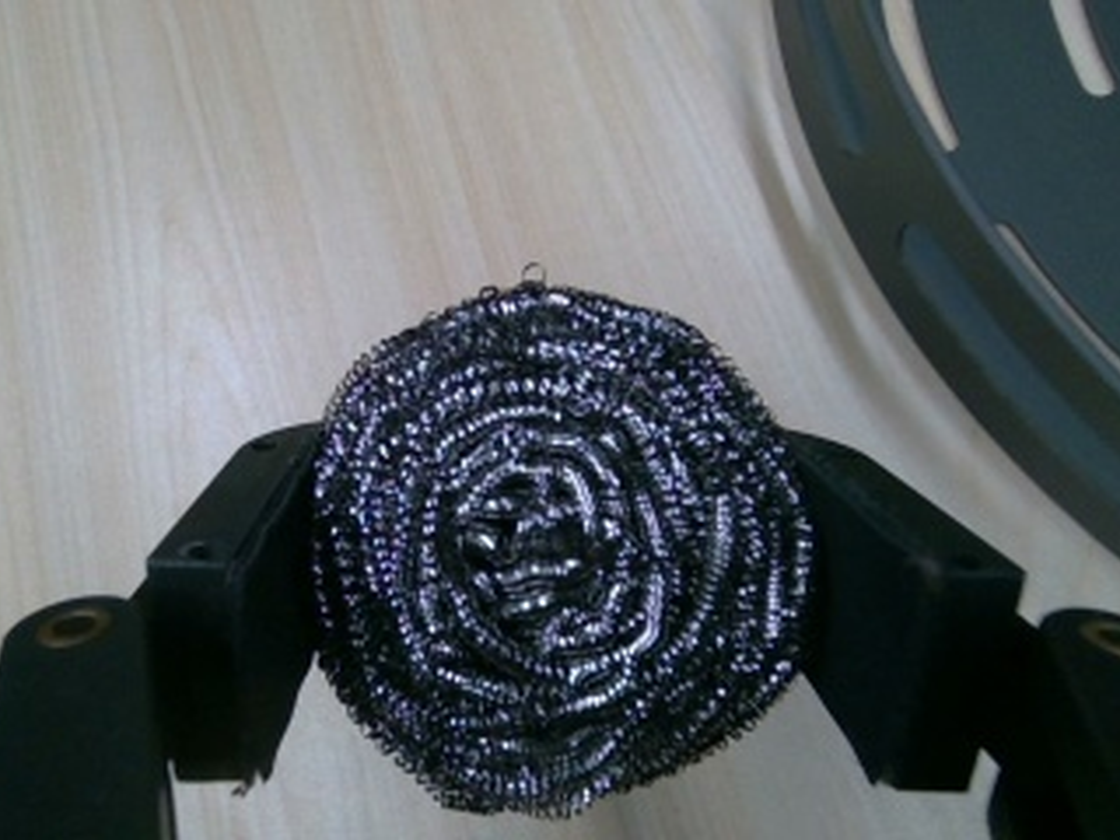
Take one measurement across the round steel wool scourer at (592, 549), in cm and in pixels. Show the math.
Actual size ≈ 5.3 cm
Edges: (316, 549), (810, 549)
Size in pixels = 810 − 316 = 494 px
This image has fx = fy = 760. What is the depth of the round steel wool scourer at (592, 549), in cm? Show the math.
Distance from the camera = focal length × actual size / size in pixels = 760 × 5.3 / 494 = 8.2 cm
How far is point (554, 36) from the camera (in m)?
0.207
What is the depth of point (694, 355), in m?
0.081
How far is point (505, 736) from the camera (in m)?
0.079
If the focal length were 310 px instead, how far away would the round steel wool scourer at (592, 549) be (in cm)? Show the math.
Distance from the camera = focal length × actual size / size in pixels = 310 × 5.3 / 494 = 3.3 cm
